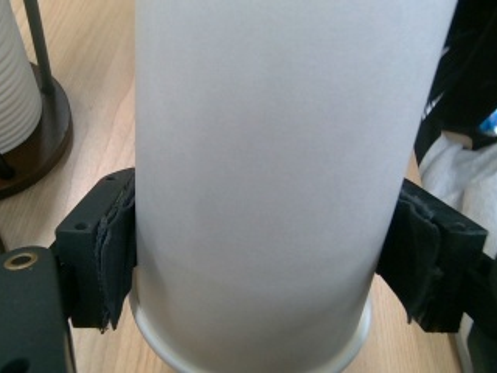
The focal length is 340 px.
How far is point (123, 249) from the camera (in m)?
0.081
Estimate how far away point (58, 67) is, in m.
0.243
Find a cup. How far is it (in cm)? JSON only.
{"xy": [260, 156], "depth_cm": 5.7}
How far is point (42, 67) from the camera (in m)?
0.201
